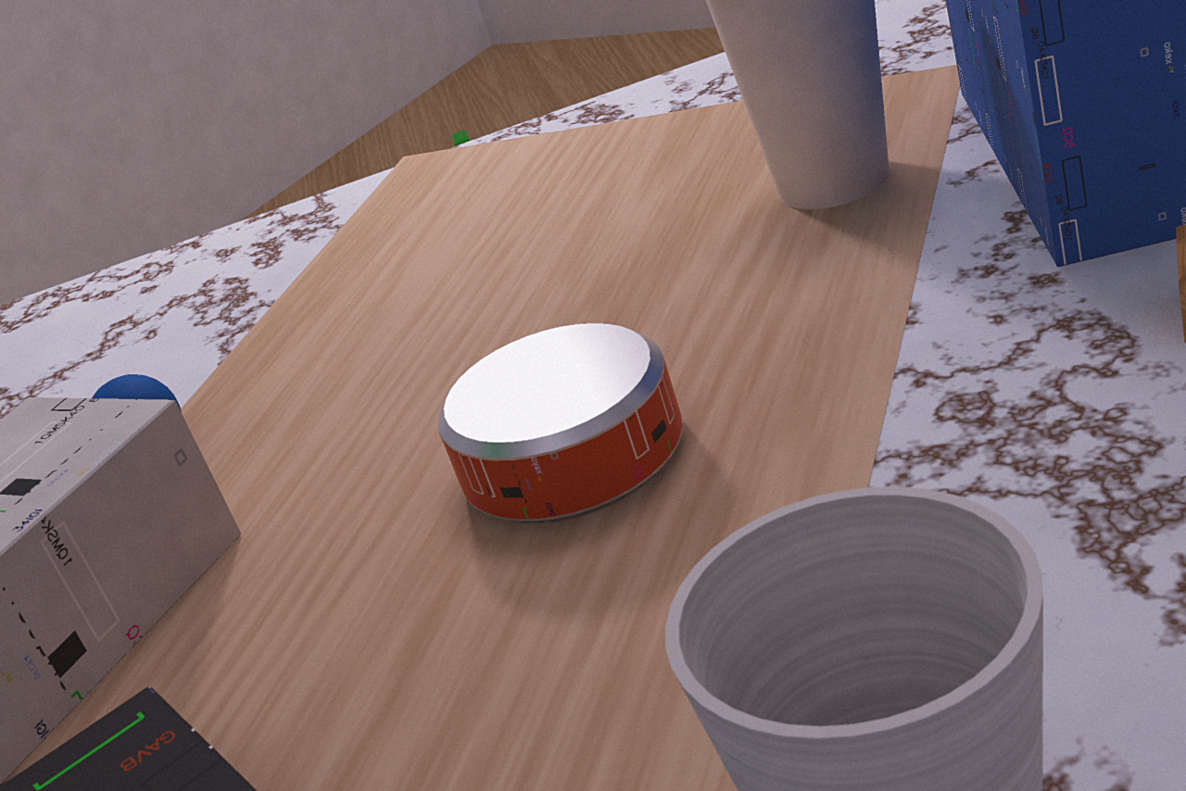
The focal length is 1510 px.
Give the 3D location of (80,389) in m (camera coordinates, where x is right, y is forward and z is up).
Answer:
(-0.254, 0.747, 0.003)

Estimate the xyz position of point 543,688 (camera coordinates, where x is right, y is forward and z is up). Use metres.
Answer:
(-0.015, 0.452, -0.088)

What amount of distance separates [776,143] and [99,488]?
1.067 ft

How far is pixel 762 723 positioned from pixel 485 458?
0.242m

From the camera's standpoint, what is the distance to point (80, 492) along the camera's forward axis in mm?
513

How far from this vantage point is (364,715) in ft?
1.527

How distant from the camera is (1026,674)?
290 mm

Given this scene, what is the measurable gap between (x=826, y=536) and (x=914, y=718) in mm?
73

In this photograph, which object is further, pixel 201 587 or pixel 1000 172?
pixel 1000 172

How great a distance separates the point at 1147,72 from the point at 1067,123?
0.032m

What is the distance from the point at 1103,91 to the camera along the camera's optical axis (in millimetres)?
540

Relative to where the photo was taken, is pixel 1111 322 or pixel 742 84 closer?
pixel 1111 322

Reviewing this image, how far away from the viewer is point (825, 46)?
0.634m

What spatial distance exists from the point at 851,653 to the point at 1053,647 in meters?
0.081

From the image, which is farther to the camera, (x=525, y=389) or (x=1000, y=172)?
(x=1000, y=172)

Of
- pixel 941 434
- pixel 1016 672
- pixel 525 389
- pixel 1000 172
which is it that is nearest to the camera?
pixel 1016 672

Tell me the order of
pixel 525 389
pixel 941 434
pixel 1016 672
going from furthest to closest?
pixel 525 389
pixel 941 434
pixel 1016 672

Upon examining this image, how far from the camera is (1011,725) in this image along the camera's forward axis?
292 mm

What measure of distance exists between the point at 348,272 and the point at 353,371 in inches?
4.53

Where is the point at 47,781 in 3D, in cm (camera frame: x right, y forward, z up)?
(-15.8, 43.7, -11.2)

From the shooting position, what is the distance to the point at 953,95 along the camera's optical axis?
2.449 feet

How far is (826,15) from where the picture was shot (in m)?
0.626

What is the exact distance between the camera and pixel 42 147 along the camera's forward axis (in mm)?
3087
